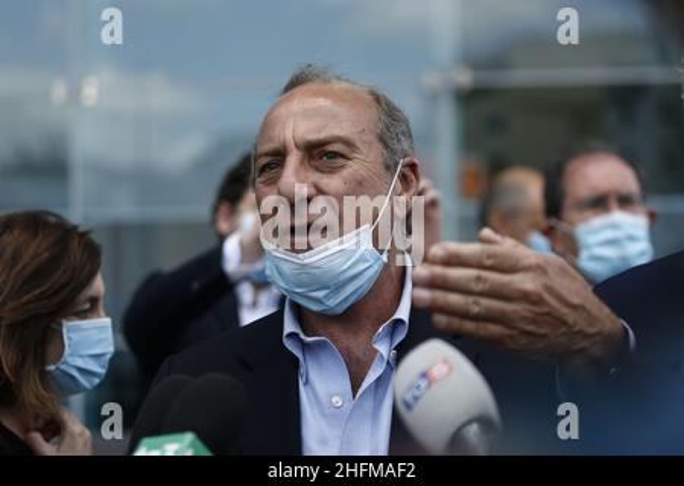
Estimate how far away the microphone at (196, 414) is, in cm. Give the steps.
Opposite edges: (138, 414), (245, 414)
True span parallel to the image plane ≈ 17.4 cm
Span in the image = 245 - 138 = 107 px
Focal length ≈ 1300 px
Depth = focal length · true span / span in the image = 1300 · 17.4 / 107 = 211.4 cm
